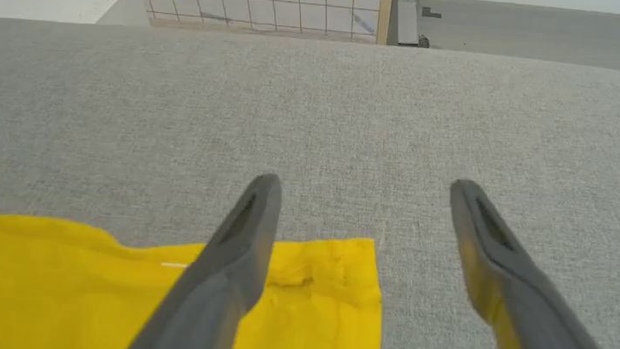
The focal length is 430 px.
how far away is the spot at (35, 11) from the camera in this shot
(in centimeters) Digits only. 74.0
How far apart, point to point, are the spot at (35, 11) and the spot at (431, 342)? (in centimeters) Digits only. 83.8
Estimate the true distance between the spot at (492, 241) and the spot at (527, 134). (in centimeters) Digits only. 17.8
distance camera the spot at (364, 96)
(in centimeters) Digits only. 25.9
dist the spot at (433, 274) to the spot at (218, 122)? (in centimeters) Digits only. 13.9
